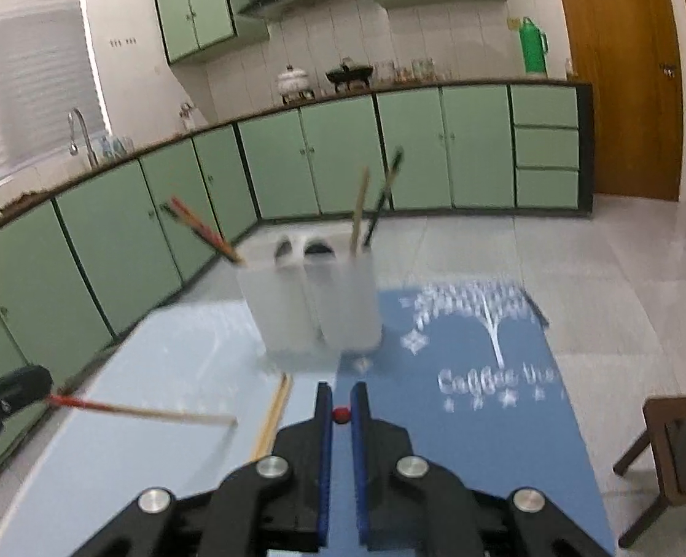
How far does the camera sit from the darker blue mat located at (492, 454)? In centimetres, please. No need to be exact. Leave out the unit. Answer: 26
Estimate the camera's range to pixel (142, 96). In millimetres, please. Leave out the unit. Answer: 2113
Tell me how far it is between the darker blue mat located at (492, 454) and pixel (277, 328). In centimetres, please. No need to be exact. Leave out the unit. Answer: 26
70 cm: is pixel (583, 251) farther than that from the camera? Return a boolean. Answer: True
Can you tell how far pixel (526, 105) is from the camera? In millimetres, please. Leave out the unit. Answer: 1653
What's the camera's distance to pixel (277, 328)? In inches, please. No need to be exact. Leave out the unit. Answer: 16
